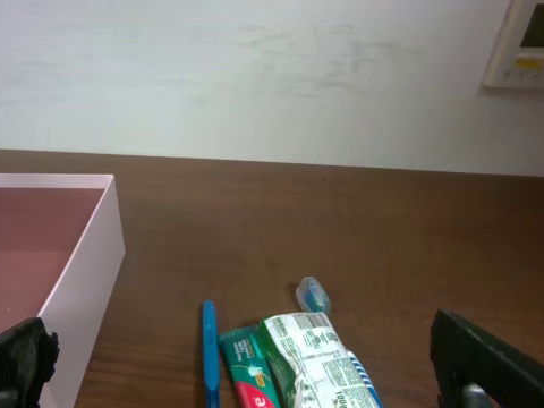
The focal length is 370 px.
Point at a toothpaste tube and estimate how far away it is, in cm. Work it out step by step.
Pixel: (243, 355)
Edges: (231, 376), (267, 365)
Size in the image = √((267 − 231)² + (376 − 365)²) = 38 px
Real size ≈ 2.6 cm
Distance from the camera = focal length × real size / size in the image = 370 × 2.6 / 38 = 25.3 cm
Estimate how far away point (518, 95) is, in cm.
53.4
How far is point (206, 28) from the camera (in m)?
0.526
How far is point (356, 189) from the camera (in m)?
0.540
